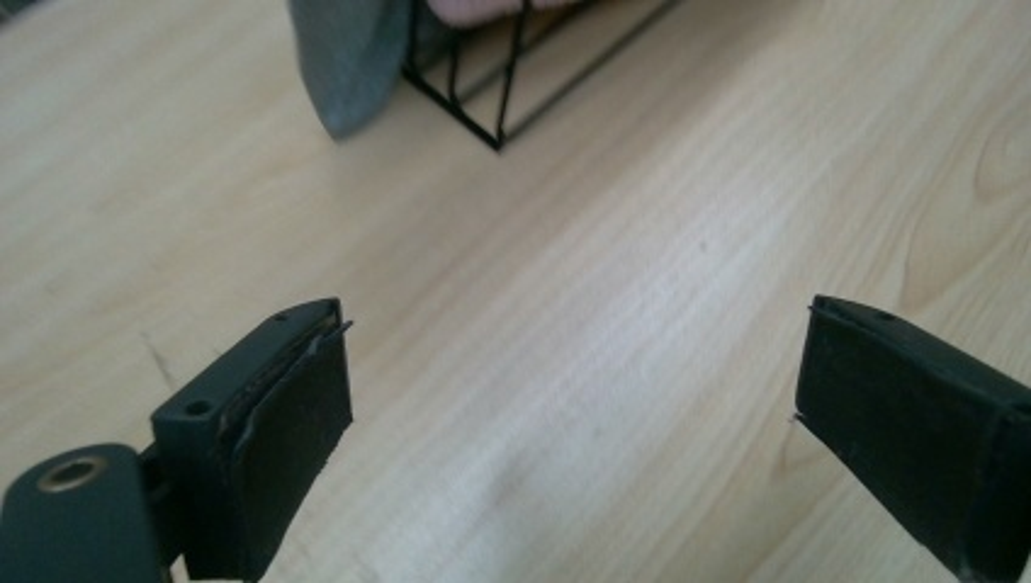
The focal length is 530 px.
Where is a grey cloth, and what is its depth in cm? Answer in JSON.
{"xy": [348, 30], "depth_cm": 20.6}
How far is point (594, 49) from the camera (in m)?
0.246
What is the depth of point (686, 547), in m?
0.156
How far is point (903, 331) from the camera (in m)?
0.080
